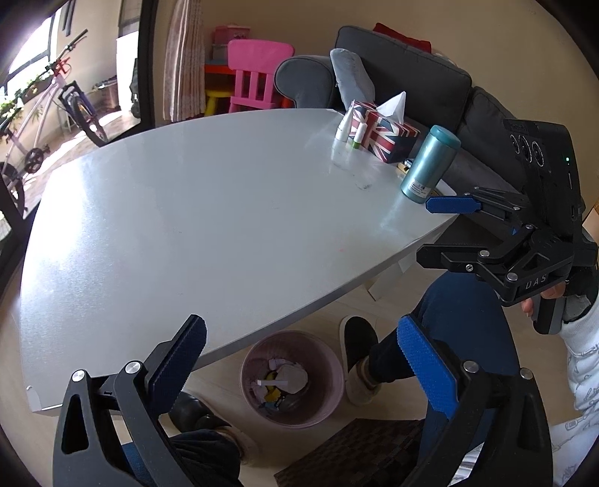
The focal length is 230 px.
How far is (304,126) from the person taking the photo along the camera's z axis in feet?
1.746

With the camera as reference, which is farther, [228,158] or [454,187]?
[454,187]

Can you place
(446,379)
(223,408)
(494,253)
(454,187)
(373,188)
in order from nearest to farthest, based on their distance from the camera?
(446,379) < (494,253) < (373,188) < (223,408) < (454,187)

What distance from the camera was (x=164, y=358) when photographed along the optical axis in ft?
0.232

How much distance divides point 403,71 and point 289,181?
3.538 feet

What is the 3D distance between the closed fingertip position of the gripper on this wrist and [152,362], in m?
0.086

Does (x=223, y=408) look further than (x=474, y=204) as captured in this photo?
Yes

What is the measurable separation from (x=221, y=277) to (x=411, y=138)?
0.523m

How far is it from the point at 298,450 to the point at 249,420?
15.9 cm

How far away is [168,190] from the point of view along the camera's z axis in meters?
0.305

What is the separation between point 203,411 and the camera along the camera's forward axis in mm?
433

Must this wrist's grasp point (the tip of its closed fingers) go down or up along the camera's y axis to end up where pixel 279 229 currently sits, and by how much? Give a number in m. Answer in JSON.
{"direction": "up", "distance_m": 0.068}

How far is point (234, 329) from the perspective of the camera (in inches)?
8.38

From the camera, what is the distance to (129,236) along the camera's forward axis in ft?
0.797

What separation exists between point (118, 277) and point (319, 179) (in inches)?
13.72

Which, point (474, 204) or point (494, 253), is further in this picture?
point (474, 204)

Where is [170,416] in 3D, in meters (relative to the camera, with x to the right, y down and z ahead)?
(-0.347, 0.425, 0.415)

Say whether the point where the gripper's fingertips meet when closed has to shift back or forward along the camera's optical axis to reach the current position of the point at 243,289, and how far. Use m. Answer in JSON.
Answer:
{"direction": "forward", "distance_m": 0.111}

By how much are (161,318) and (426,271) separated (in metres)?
1.054

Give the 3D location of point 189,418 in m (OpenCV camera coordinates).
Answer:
(-0.273, 0.395, 0.399)

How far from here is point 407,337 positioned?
98mm

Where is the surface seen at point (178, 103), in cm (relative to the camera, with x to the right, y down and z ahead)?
(-74.5, -90.4, 101.4)

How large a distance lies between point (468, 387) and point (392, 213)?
36.3cm

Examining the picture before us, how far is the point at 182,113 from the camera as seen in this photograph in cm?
108.9

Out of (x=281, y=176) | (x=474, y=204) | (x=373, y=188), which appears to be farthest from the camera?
(x=373, y=188)

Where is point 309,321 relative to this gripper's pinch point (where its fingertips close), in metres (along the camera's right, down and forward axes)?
(0.022, 0.180, 0.579)

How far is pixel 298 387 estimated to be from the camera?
1.754 feet
